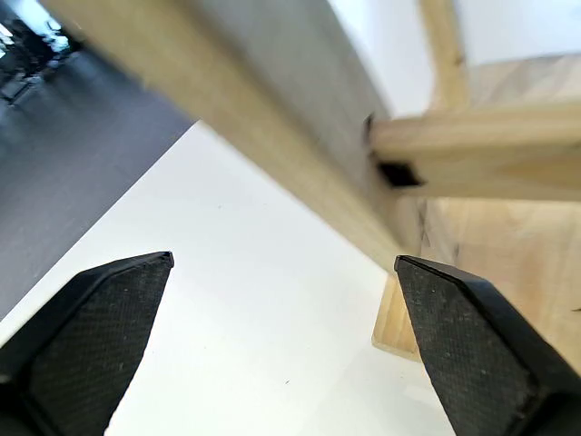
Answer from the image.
nearest to cam (pixel (534,282)|pixel (446,274)) ... Pixel (446,274)
3D dist pixel (361,342) to pixel (389,301) ... 3.2 cm
measured distance pixel (330,371) to pixel (534,282) ... 12.8 cm
measured distance pixel (240,67) to pixel (446,274) ... 7.1 cm
pixel (389,301) vs pixel (240,67) farther ... Pixel (389,301)
pixel (330,371) depth value ... 17.3 cm
